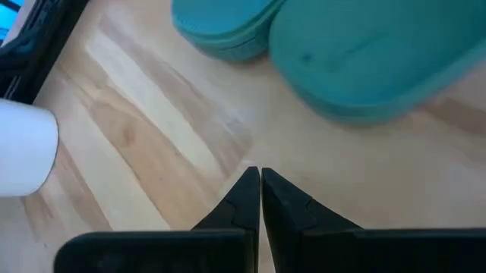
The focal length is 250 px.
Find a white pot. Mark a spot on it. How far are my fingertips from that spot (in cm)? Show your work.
Where the fingertips would meet: pixel (265, 179), depth ≈ 10.9 cm
White pot: pixel (27, 121), depth ≈ 24.7 cm
Ahead = object depth − fingertip depth = 24.7 − 10.9 = 13.8 cm
Right of the fingertips ≈ -22.6 cm
Down from the fingertips ≈ -3.4 cm
Distance = √(ahead² + right² + down²) = √(13.8² + (-22.6)² + (-3.4)²) = 26.7 cm
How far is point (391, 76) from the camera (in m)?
0.119
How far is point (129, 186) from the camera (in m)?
0.203
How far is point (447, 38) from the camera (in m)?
0.110
